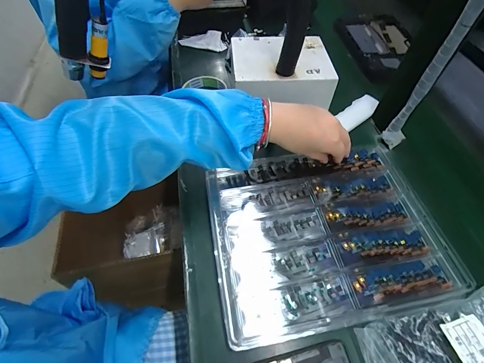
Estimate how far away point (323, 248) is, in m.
0.342
